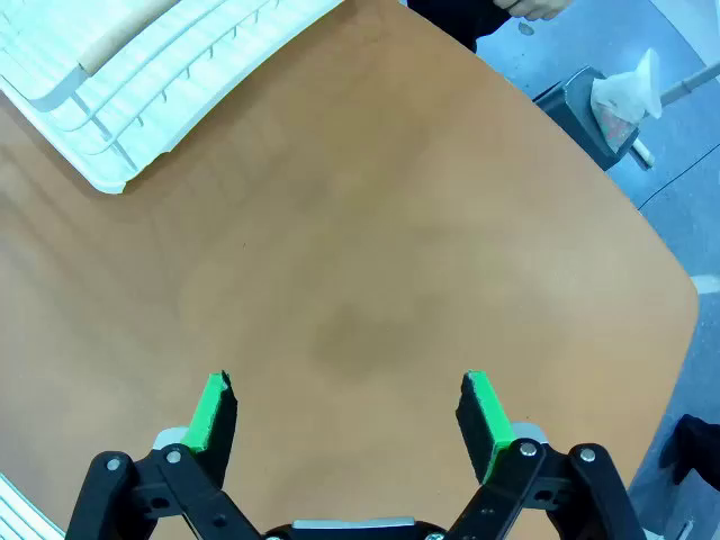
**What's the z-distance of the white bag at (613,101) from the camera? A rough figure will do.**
0.94 m.

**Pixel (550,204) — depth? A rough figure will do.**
0.35 m.

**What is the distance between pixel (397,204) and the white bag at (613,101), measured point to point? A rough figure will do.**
1.03 m.

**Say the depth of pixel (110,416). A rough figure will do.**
0.27 m.

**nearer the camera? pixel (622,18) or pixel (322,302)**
Pixel (322,302).

